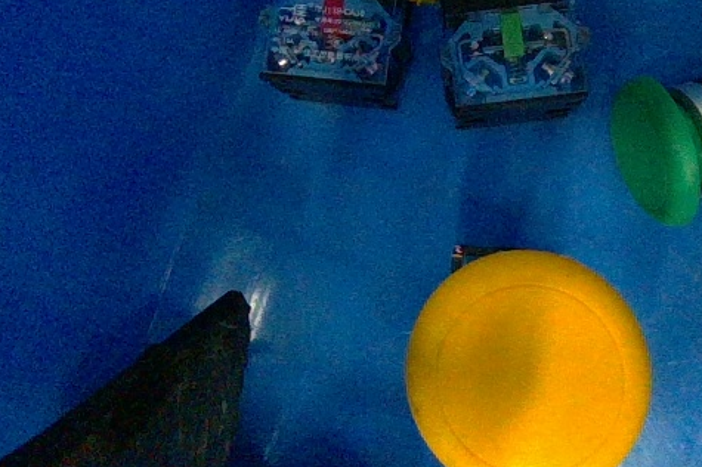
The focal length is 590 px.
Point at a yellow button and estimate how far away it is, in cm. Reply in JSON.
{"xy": [529, 373], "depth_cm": 8.8}
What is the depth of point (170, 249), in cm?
16.8
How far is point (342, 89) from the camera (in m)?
0.149
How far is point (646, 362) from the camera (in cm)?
9.0
